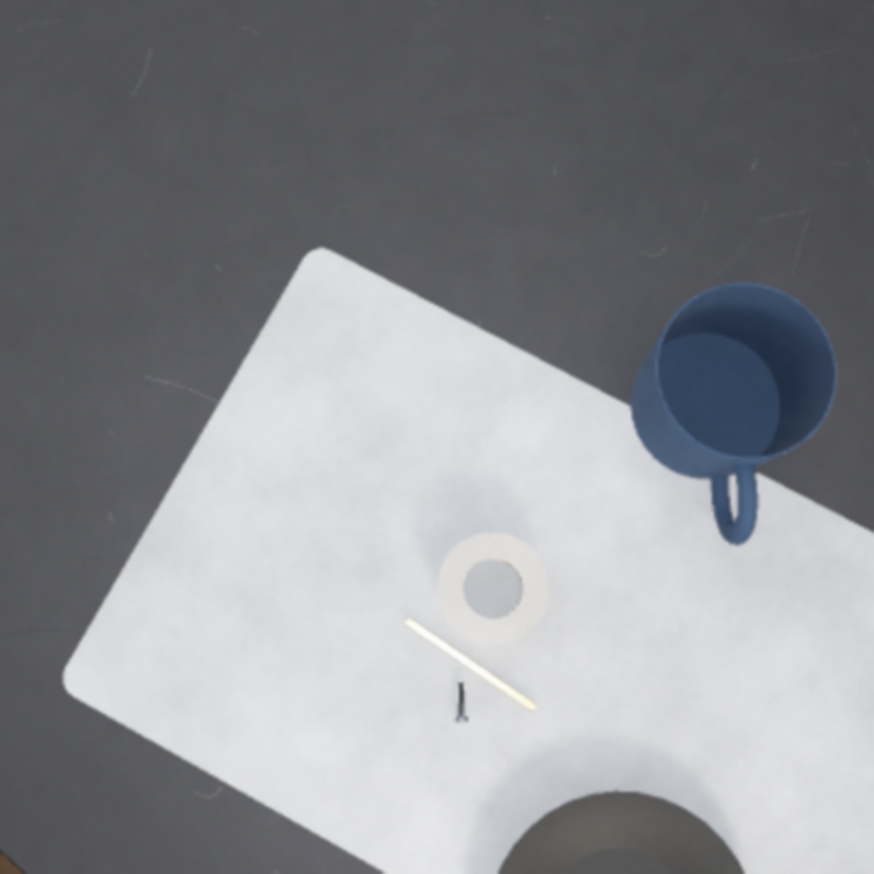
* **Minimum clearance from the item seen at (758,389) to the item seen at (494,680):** 133 mm
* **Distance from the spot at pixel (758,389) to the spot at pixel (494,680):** 217 mm
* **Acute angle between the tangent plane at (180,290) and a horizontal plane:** 0 degrees
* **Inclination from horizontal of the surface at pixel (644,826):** 23 degrees
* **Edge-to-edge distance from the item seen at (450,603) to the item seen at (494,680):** 8 mm
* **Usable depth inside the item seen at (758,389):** 86 mm
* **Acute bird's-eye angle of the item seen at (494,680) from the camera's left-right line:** 34 degrees
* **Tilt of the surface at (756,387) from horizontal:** 0 degrees
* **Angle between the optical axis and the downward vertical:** 9 degrees
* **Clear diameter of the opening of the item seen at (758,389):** 85 mm
